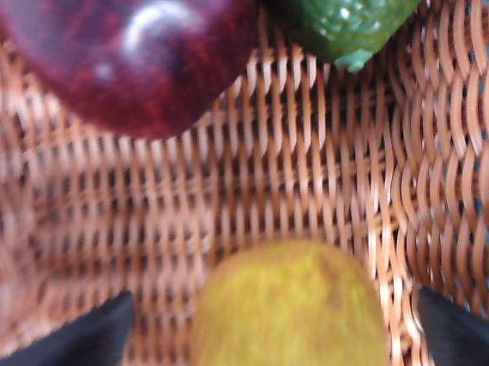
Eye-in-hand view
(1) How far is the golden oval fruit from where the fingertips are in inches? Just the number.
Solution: 1.1
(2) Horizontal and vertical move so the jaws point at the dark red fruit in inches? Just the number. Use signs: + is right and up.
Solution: -1.3, 2.8
